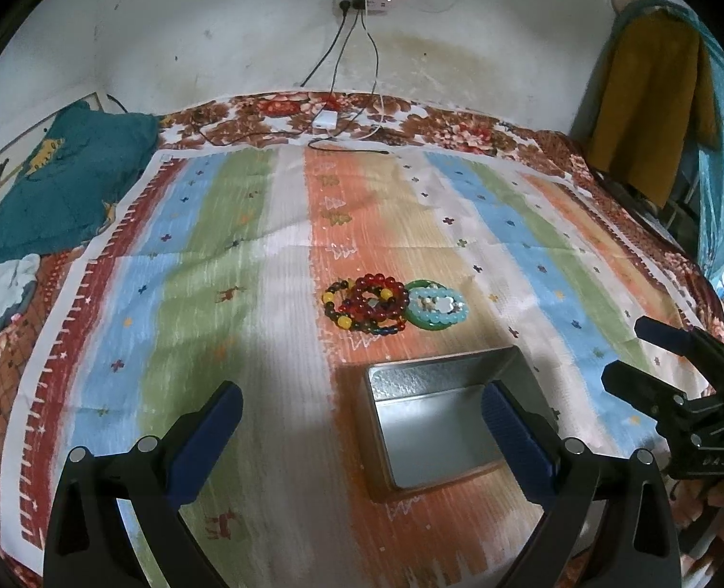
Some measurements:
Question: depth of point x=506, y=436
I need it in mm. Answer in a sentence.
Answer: It's roughly 83 millimetres from the lens.

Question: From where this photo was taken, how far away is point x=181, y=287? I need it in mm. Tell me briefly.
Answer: Depth: 307 millimetres.

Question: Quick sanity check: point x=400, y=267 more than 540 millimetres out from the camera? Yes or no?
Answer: No.

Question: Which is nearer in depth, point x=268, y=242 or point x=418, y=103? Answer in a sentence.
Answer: I'd say point x=268, y=242.

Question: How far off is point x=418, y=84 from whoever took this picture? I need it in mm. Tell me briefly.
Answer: Estimated at 857 millimetres.

